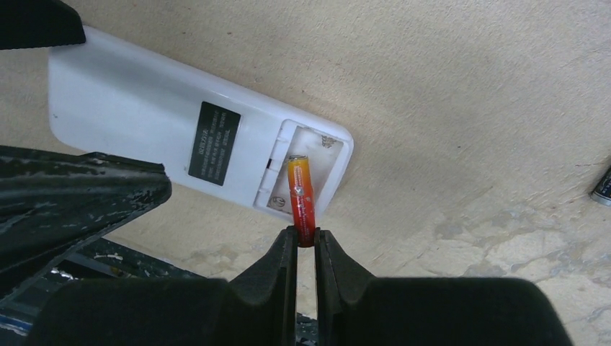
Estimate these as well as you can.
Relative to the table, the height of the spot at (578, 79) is 0 mm.
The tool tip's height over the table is 28 mm.
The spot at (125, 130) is 19 mm above the table.
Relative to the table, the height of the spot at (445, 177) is 0 mm.
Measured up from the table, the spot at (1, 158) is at 97 mm.
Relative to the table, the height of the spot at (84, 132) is 19 mm.
